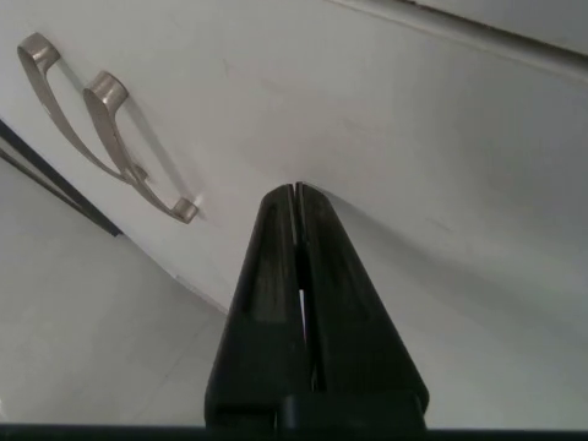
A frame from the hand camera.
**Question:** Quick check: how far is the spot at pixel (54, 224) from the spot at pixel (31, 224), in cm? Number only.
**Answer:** 6.7

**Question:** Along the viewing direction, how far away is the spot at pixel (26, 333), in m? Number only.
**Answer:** 0.882

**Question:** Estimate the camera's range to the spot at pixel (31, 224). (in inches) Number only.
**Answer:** 38.6

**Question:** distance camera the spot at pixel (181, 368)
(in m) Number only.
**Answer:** 0.842

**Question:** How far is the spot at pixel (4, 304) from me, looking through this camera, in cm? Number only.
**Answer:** 91.0

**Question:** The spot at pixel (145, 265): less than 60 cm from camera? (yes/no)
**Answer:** No

